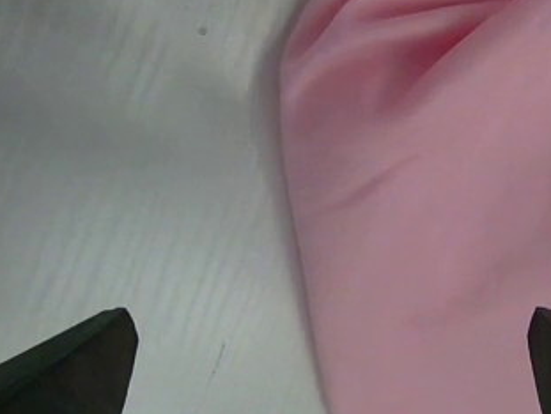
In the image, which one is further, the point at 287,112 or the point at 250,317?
the point at 250,317

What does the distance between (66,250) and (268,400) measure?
3.54 inches

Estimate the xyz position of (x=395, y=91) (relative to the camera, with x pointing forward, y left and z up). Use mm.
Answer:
(200, -35, 33)

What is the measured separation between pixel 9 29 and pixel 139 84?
3.5cm

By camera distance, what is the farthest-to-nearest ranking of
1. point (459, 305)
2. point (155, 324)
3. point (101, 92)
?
point (459, 305)
point (155, 324)
point (101, 92)

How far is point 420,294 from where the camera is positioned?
0.807 feet

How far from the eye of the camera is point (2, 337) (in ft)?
0.698

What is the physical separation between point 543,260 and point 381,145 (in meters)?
0.086

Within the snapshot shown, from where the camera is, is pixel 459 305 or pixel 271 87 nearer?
pixel 271 87

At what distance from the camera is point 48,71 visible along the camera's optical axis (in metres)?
0.194

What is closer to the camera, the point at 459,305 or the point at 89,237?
the point at 89,237

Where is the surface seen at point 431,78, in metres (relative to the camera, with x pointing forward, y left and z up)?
(0.199, -0.045, 0.037)

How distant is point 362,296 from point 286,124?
0.231 ft

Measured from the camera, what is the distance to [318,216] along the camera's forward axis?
22.0 centimetres

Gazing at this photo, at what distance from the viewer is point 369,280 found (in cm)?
23.9

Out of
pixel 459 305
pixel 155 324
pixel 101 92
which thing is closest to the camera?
pixel 101 92

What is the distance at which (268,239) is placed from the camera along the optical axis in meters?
0.227

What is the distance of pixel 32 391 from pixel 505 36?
15.9cm

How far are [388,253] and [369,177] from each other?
3.4cm

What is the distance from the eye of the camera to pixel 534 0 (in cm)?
19.8

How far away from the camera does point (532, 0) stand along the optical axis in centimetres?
19.8

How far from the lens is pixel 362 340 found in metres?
0.250

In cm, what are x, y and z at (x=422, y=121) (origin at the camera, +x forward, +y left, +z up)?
(20.2, -4.3, 2.5)
